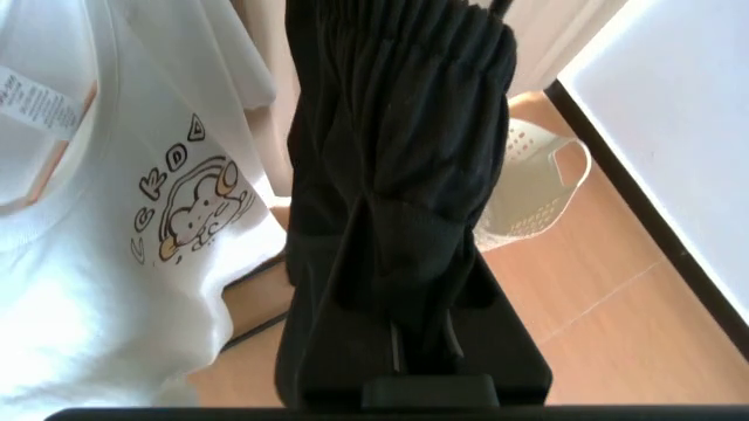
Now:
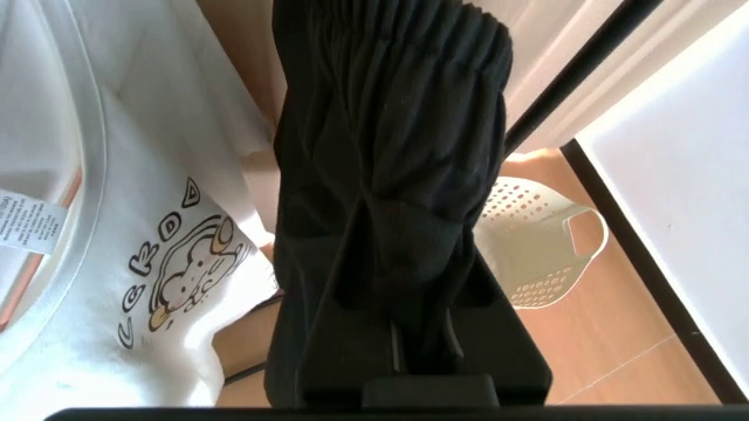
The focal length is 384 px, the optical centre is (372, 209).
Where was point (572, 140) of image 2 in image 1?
[555, 82]
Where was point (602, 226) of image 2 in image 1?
[585, 154]
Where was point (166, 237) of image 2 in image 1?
[173, 168]
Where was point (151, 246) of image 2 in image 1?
[159, 173]
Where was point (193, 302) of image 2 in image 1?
[200, 242]
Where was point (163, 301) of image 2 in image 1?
[171, 232]
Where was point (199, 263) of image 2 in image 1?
[205, 202]
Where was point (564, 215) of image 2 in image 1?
[549, 150]
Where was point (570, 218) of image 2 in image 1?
[555, 151]
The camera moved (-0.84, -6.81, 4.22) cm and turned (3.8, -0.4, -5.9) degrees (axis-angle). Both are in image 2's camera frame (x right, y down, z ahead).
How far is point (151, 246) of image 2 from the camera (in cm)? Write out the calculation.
Same point in image 1: (159, 173)
Lens distortion: small
With the camera's turn undone = (159, 173) rotated by (-3.8, 0.4, 5.9) degrees = (167, 177)
Disparity in y = 177 - 246 = -69 px
Pixels from centre = 177 - 209 = -32 px
Depth = (focal length * move down - pixels from centre * move ahead) / disparity = (384 * (-6.81) - (-32) * 4.22) / (-69) = (-2615.04 - (-135.04)) / (-69) = -2480 / (-69) = 35.9 cm
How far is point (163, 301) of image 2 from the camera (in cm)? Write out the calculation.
Same point in image 1: (171, 232)
Lens distortion: small
With the camera's turn undone = (171, 232) rotated by (-3.8, 0.4, 5.9) degrees = (171, 237)
Disparity in y = 237 - 301 = -64 px
Pixels from centre = 237 - 209 = 28 px
Depth = (focal length * move down - pixels from centre * move ahead) / disparity = (384 * (-6.81) - 28 * 4.22) / (-64) = (-2615.04 - 118.16) / (-64) = -2733.2 / (-64) = 42.7 cm
